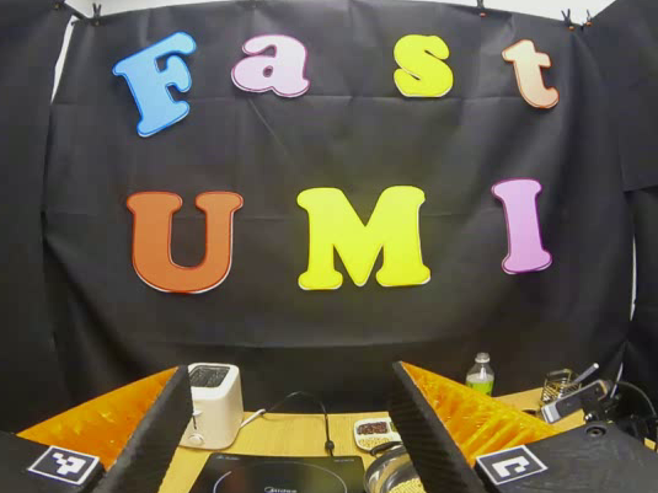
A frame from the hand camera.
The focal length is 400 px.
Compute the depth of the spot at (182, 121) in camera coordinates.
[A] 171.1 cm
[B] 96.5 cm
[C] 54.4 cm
B
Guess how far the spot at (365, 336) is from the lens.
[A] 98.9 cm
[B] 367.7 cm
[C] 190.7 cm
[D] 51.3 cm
A
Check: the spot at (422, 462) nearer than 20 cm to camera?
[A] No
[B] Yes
B
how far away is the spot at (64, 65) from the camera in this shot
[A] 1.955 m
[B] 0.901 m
B
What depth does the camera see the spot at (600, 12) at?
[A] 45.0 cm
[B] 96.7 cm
B
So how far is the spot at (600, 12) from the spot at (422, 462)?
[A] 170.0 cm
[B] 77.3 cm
A
